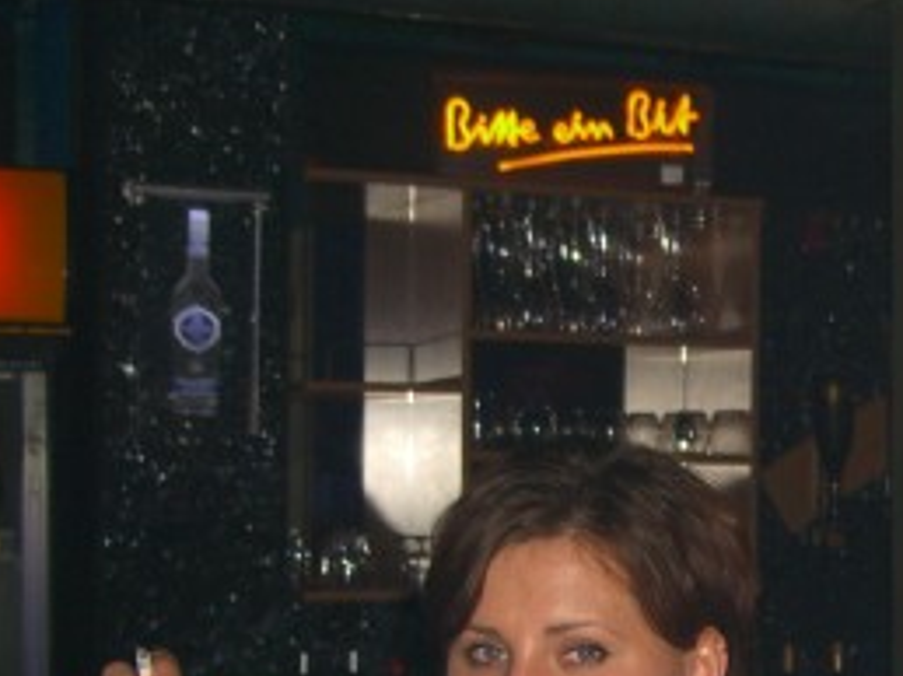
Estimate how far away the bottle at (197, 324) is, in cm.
378.0
